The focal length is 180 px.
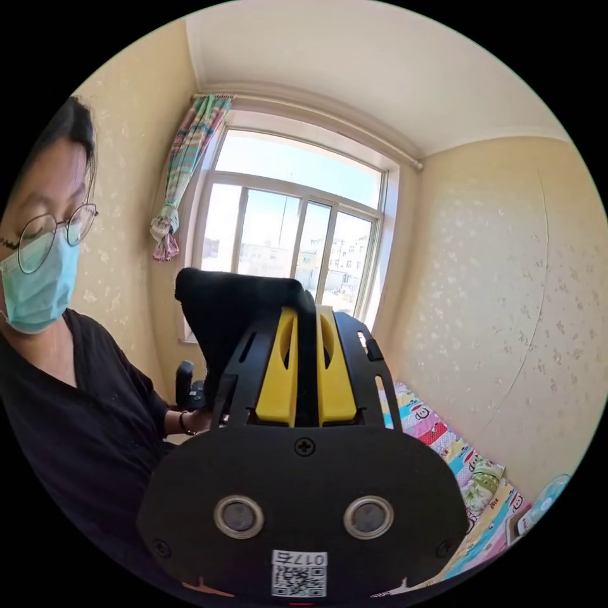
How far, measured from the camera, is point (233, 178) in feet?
4.607

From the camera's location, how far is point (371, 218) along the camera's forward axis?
191.9cm

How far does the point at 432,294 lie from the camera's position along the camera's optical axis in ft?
5.292

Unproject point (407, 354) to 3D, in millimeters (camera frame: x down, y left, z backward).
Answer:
(554, -1270, -1867)

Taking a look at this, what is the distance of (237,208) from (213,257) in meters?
0.555

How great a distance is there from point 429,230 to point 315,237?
1.369 meters

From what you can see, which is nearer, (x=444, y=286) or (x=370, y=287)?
(x=444, y=286)

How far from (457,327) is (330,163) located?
2.239 m

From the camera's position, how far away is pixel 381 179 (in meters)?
1.794

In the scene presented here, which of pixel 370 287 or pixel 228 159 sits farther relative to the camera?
pixel 370 287

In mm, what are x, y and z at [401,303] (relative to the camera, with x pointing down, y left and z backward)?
(-69, -1255, -2020)

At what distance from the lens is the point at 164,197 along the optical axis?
1.042 metres

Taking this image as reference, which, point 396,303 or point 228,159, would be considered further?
point 396,303

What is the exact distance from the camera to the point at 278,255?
1.752m

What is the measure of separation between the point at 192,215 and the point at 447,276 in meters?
2.554

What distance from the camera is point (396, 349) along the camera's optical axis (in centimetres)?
203.6

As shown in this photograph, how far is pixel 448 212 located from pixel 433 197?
0.314m

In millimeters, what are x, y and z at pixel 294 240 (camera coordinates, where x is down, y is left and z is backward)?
(-706, 91, -1756)

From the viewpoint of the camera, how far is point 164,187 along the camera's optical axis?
100.5 centimetres

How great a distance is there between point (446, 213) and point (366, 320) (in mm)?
1604

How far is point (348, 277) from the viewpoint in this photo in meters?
2.021
